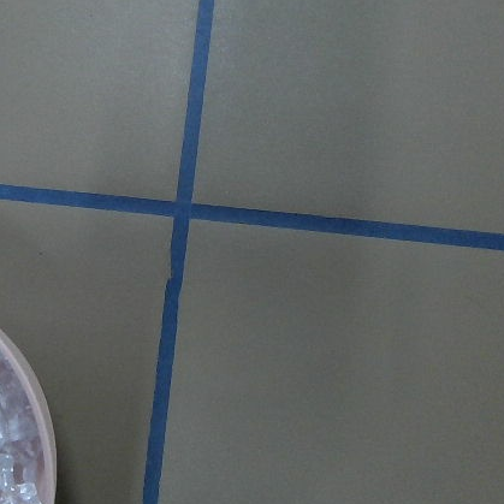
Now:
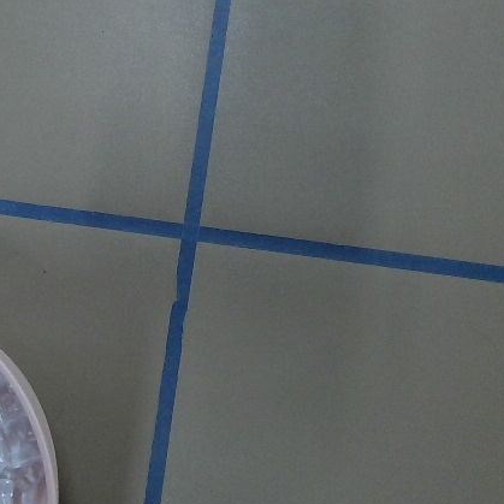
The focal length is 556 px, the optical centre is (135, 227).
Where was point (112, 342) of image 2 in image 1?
[108, 320]
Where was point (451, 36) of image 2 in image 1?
[437, 8]
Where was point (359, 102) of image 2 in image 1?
[346, 76]
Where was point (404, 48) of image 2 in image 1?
[390, 21]
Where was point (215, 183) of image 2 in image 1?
[206, 161]
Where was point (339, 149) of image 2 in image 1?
[328, 123]
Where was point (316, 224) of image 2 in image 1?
[308, 198]
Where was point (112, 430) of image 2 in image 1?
[111, 406]
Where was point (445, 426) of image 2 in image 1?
[441, 394]
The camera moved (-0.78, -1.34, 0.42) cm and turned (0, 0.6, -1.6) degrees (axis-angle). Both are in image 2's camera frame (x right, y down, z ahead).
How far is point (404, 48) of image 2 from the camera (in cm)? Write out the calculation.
Same point in image 1: (390, 21)
Lens distortion: small
Corrected for the turn = (390, 21) rotated by (0, -0.6, 1.6) degrees = (389, 29)
Shift in y = 29 - 48 = -19 px
Pixels from centre = 29 - 227 = -198 px
Depth = (focal length · move down - pixels from centre · move ahead) / shift = (556 · (-1.34) - (-198) · 0.42) / (-19) = (-745.04 - (-83.16)) / (-19) = -661.88 / (-19) = 34.8 cm
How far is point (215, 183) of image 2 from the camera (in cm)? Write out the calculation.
Same point in image 1: (206, 161)
Lens distortion: small
Corrected for the turn = (206, 161) rotated by (0, -0.6, 1.6) degrees = (202, 163)
Shift in y = 163 - 183 = -20 px
Pixels from centre = 163 - 227 = -64 px
Depth = (focal length · move down - pixels from centre · move ahead) / shift = (556 · (-1.34) - (-64) · 0.42) / (-20) = (-745.04 - (-26.88)) / (-20) = -718.16 / (-20) = 35.9 cm
